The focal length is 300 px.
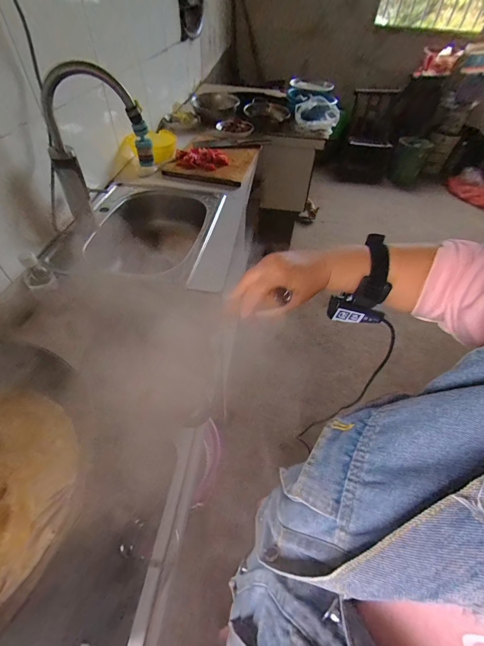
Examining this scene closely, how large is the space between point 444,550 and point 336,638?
9.6cm

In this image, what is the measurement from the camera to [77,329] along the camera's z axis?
2.367 feet

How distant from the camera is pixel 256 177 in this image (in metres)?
1.709

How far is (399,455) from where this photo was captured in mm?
212

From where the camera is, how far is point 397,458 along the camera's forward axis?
0.212m

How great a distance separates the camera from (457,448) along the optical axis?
0.188 meters

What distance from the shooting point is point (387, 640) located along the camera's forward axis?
0.168 metres

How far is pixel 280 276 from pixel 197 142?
4.012ft

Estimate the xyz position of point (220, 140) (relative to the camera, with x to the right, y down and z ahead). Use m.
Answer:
(-0.095, -0.804, 1.306)

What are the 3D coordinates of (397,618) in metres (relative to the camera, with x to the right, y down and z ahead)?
(0.090, 0.171, 0.172)

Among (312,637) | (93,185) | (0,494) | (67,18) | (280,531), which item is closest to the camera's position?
(312,637)

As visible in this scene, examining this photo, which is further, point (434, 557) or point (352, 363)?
point (352, 363)

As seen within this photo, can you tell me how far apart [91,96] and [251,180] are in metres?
0.705

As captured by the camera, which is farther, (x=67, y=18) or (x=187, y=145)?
(x=187, y=145)

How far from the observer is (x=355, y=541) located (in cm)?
20.7

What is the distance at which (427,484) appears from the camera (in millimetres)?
185

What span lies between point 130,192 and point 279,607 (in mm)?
1117

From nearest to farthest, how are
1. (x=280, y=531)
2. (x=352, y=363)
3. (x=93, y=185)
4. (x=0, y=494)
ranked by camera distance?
1. (x=280, y=531)
2. (x=0, y=494)
3. (x=93, y=185)
4. (x=352, y=363)

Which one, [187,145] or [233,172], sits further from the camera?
[187,145]

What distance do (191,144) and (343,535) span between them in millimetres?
1453

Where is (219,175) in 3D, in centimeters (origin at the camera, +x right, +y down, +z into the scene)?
(-8.0, -53.1, 107.2)

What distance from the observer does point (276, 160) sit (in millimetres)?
1594

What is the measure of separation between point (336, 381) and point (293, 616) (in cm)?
130.5
